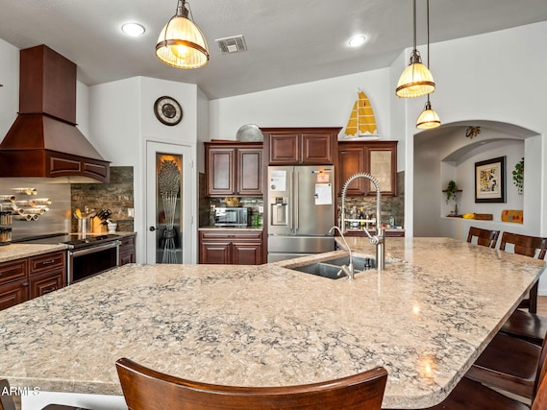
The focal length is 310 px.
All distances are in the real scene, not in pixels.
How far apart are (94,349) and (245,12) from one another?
3.07m

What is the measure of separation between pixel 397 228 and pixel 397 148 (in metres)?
1.19

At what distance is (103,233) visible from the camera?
3904mm

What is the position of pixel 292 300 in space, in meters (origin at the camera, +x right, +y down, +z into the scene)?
(0.07, 0.36, 1.17)

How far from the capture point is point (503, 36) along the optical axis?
4.09m

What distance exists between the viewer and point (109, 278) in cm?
153

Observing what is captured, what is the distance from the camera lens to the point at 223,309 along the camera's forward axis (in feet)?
3.54

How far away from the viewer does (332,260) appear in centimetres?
206

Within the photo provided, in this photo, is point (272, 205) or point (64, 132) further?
point (272, 205)

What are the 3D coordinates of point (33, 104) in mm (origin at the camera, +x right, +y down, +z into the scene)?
(-2490, -1047, 3223)

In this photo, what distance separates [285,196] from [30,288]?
2953mm

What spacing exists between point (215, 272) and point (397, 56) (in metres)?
4.33

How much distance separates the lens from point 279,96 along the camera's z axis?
202 inches

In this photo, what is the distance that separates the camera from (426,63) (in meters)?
4.32

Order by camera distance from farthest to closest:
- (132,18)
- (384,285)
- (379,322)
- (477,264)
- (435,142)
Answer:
(435,142) → (132,18) → (477,264) → (384,285) → (379,322)

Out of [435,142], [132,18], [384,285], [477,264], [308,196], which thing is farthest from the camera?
[435,142]

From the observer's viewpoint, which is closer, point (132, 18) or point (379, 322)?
point (379, 322)

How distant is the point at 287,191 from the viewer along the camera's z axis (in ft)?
14.4

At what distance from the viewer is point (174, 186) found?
14.2 ft

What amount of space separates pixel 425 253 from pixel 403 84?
47.6 inches

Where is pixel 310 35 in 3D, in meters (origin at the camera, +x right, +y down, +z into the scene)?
(0.42, -1.96, 3.53)

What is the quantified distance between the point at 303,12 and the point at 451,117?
99.2 inches

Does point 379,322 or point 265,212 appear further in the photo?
point 265,212
